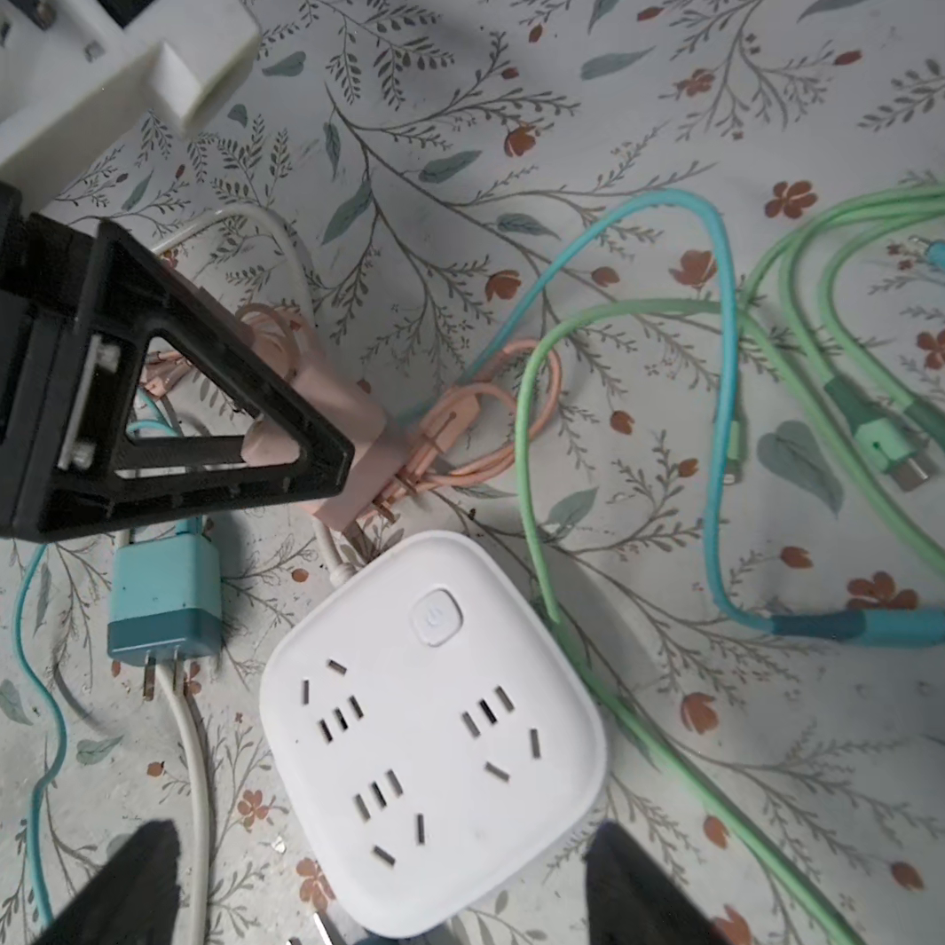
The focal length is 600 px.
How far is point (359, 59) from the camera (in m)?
0.340
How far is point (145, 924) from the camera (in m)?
0.082
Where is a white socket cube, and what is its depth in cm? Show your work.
Pixel: (437, 723)
Edge pixels: (296, 817), (556, 644)
Size in the image = √((556 - 296)² + (817 - 644)²) = 312 px
Actual size ≈ 9.7 cm
Depth = focal length × actual size / size in the image = 600 × 9.7 / 312 = 18.7 cm
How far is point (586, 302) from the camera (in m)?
0.243
